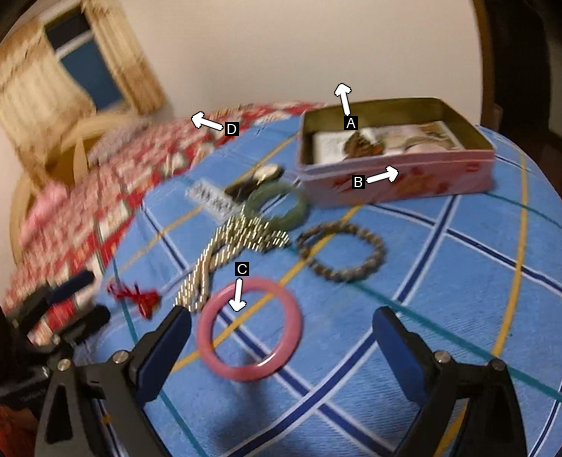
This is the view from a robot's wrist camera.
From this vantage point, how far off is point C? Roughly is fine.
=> roughly 17 cm
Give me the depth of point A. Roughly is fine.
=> roughly 122 cm
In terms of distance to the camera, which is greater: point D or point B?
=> point D
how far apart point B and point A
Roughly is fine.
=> roughly 138 cm
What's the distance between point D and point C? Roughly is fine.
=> roughly 103 cm
